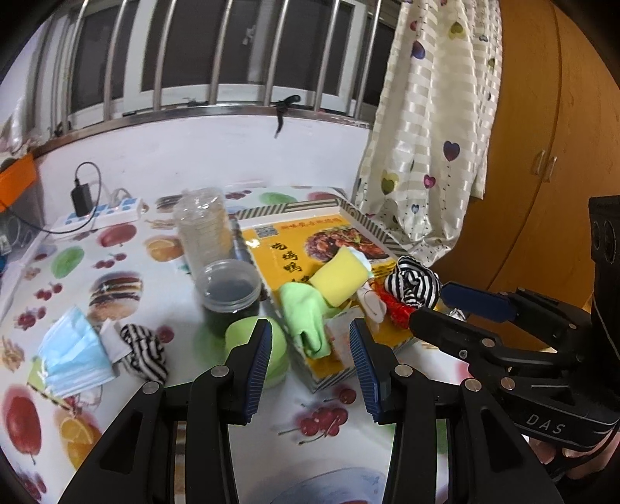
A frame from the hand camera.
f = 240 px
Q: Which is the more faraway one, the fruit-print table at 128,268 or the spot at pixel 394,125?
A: The spot at pixel 394,125
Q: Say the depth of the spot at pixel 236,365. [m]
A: 0.084 meters
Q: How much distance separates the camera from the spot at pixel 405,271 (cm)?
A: 32.8 centimeters
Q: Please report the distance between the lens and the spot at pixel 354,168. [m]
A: 0.721 meters
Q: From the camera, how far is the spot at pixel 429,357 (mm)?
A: 257 millimeters
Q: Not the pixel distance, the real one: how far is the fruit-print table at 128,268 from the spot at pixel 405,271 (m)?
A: 0.424 meters
